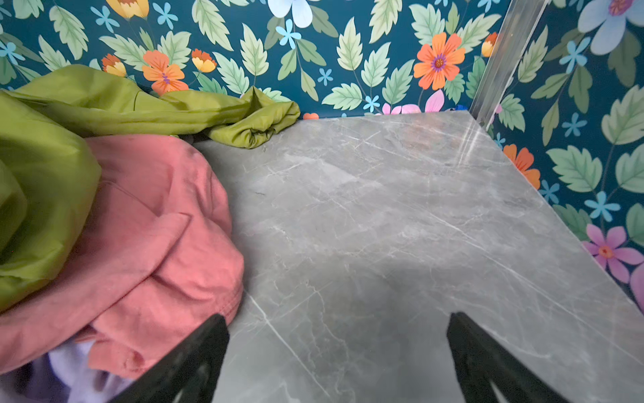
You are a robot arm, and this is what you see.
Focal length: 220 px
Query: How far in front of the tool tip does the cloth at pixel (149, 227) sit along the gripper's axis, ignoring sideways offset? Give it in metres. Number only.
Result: 0.132
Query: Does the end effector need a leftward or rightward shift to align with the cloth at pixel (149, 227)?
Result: left
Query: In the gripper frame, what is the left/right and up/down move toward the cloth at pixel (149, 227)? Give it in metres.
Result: left: 0.190 and down: 0.044
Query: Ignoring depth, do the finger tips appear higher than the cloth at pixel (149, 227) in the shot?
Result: no
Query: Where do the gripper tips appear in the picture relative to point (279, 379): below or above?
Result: above
